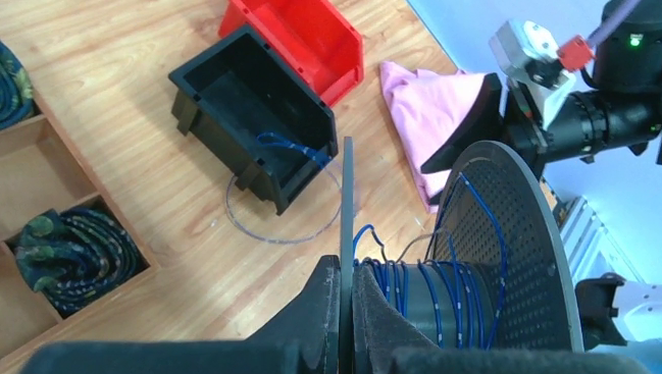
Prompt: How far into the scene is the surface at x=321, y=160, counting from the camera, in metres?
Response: 0.548

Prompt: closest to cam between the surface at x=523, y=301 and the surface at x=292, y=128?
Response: surface at x=523, y=301

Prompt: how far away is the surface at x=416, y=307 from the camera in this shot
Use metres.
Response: 0.166

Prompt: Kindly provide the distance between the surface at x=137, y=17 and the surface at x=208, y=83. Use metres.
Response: 0.111

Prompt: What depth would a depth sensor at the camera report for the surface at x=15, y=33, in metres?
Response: 0.469

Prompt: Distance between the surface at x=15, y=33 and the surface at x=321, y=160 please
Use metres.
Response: 0.344

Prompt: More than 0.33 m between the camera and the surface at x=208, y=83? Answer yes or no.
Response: Yes

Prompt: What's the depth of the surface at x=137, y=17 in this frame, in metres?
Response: 0.537

